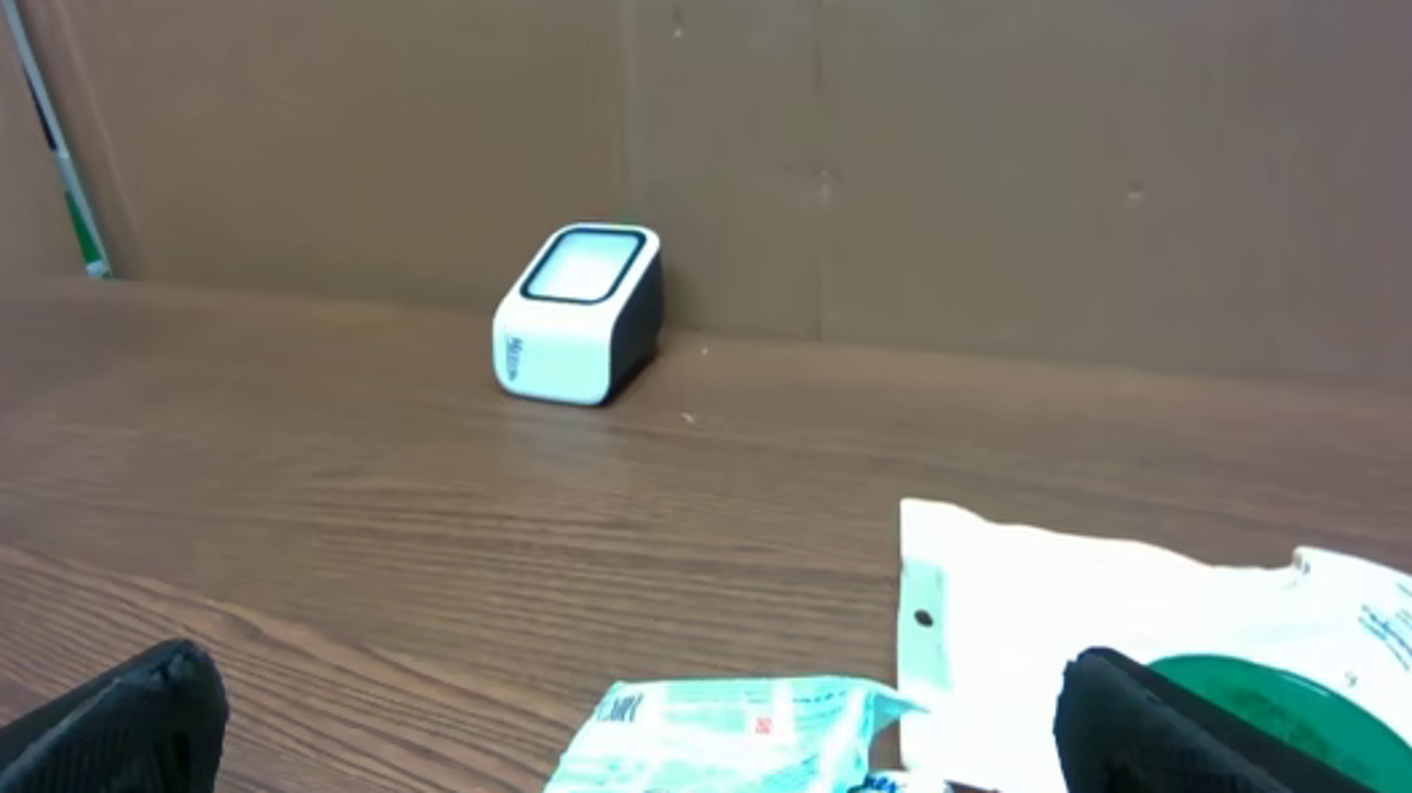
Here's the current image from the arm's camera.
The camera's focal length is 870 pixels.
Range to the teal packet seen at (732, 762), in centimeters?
I'd estimate 26.0cm.
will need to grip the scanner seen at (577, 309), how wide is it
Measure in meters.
It measures about 0.118m.
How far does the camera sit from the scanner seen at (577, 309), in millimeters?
It's about 564mm away.
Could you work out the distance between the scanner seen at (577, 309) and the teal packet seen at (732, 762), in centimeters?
About 34.9cm apart.
